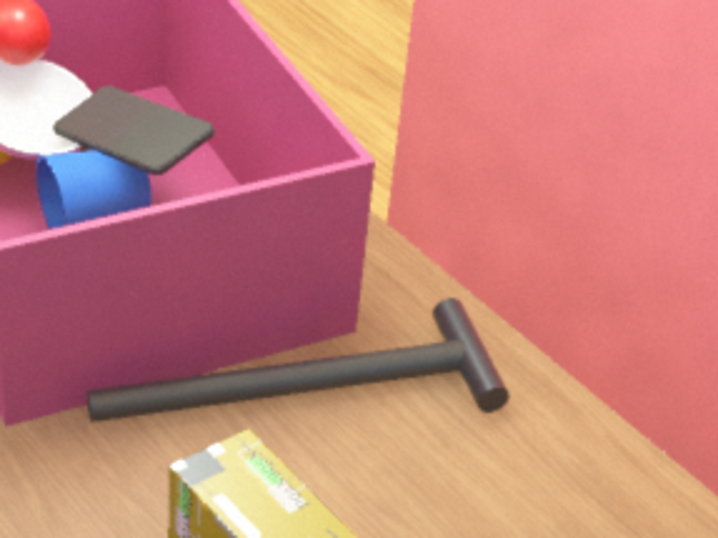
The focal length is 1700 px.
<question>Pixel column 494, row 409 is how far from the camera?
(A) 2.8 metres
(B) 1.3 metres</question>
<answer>(B)</answer>
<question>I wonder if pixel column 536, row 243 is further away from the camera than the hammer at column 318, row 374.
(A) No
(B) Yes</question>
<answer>(B)</answer>
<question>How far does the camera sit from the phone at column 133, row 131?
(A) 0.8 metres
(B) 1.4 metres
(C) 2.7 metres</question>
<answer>(B)</answer>
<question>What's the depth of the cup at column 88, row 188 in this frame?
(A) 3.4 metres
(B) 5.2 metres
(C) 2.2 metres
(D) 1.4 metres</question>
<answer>(D)</answer>
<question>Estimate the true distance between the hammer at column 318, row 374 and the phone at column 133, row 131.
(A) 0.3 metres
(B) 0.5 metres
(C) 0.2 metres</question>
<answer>(A)</answer>
